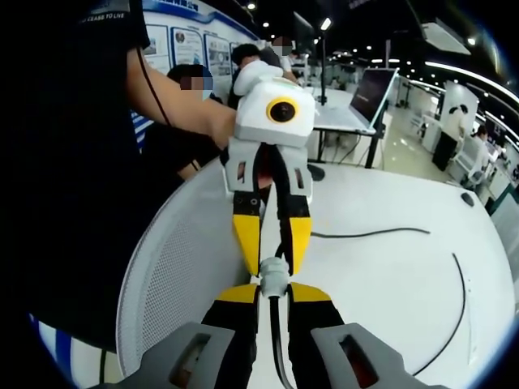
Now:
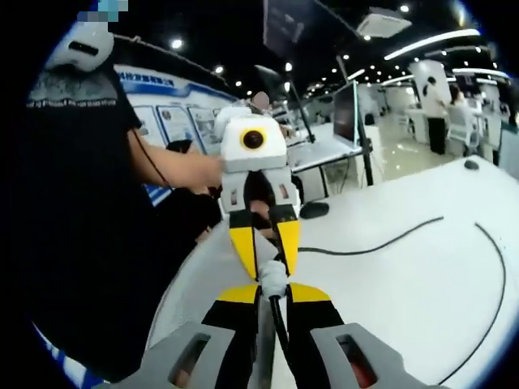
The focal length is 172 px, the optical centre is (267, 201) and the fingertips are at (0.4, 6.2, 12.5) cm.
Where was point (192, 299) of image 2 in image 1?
[172, 243]
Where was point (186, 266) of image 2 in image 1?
[168, 206]
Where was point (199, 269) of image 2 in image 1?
[182, 210]
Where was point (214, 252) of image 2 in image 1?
[200, 193]
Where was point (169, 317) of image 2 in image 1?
[145, 263]
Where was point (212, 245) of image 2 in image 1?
[200, 186]
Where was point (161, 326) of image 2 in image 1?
[137, 274]
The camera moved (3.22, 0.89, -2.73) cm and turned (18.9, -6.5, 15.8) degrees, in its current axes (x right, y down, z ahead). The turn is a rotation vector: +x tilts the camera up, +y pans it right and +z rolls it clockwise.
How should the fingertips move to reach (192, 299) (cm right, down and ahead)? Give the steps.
Same point in image 1: (172, 243)
Lens distortion: too large to triangulate
Depth by eye: about 22.3 cm
Right of the camera: about -11.9 cm
Down from the camera: about 15.6 cm
From the fingertips = (right, down, depth) - fingertips = (-11.9, 15.6, 22.3) - (0.4, 6.2, 12.5) = (-12.3, 9.4, 9.8) cm
Between the fingers? no
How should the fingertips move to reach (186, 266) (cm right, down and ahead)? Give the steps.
Same point in image 1: (168, 206)
Lens distortion: too large to triangulate
Depth by eye: about 25.3 cm
Right of the camera: about -13.8 cm
Down from the camera: about 11.0 cm
From the fingertips = (right, down, depth) - fingertips = (-13.8, 11.0, 25.3) - (0.4, 6.2, 12.5) = (-14.2, 4.8, 12.8) cm
Between the fingers? no
